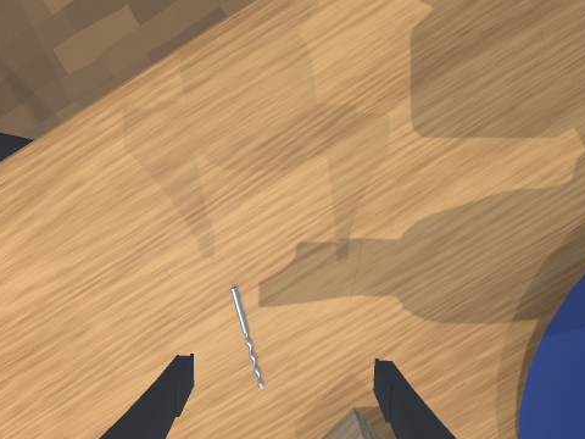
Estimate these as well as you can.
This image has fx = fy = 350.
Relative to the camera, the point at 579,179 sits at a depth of 7.1 in.
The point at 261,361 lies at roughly 7.2 in from the camera.
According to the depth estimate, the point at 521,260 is 7.2 in from the camera.
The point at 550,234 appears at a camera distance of 7.2 in.
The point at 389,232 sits 7.1 in from the camera.
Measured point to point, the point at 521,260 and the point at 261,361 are 5.7 in apart.
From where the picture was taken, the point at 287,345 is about 7.2 in away.
